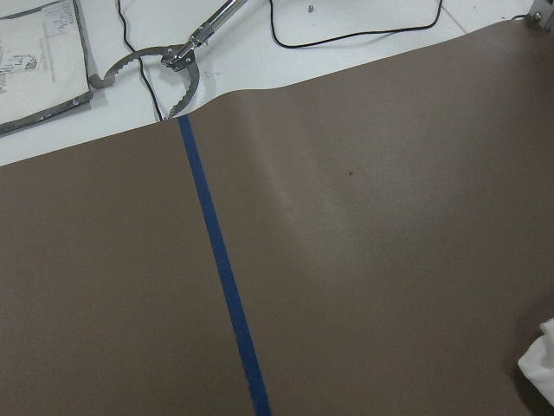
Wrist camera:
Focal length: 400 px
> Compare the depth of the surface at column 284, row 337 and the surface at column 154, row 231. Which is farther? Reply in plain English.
Of the two, the surface at column 284, row 337 and the surface at column 154, row 231, the farther is the surface at column 154, row 231.
